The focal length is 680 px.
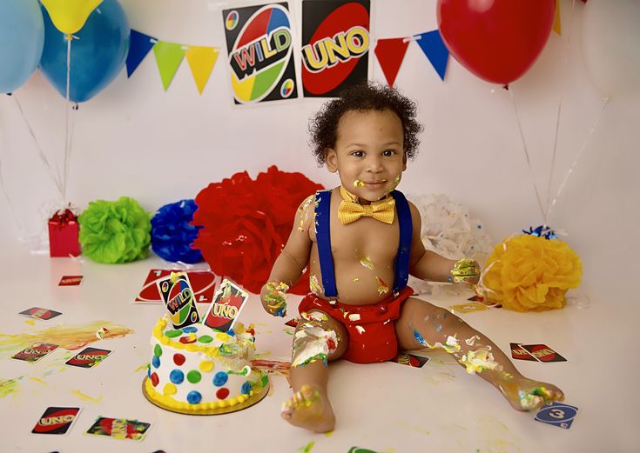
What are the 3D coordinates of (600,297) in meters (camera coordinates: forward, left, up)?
(2.03, -0.84, -0.21)

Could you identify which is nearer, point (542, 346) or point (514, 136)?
point (542, 346)

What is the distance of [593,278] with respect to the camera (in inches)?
85.6

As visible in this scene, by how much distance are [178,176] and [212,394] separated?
4.16ft

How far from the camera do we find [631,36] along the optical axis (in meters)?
1.84

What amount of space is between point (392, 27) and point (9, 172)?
1.45 meters

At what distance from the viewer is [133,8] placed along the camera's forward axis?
230 cm

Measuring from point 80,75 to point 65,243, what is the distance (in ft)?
1.95

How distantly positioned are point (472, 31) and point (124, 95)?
1.22 meters

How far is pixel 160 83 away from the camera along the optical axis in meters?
2.36

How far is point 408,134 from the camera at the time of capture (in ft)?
5.20

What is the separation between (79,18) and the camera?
1.93 m

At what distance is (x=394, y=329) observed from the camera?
61.6 inches

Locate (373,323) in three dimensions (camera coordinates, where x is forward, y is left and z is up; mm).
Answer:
(1525, -120, -220)

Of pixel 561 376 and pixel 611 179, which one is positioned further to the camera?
pixel 611 179

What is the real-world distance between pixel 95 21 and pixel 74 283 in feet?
2.62

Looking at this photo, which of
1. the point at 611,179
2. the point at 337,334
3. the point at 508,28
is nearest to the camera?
the point at 337,334

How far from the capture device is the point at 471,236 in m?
2.13

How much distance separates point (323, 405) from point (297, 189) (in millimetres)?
989

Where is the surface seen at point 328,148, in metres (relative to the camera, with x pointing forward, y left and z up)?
(1.58, -0.02, 0.18)

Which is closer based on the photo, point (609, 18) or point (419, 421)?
point (419, 421)

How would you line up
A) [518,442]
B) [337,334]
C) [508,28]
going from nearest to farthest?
[518,442]
[337,334]
[508,28]

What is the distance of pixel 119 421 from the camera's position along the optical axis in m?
1.25
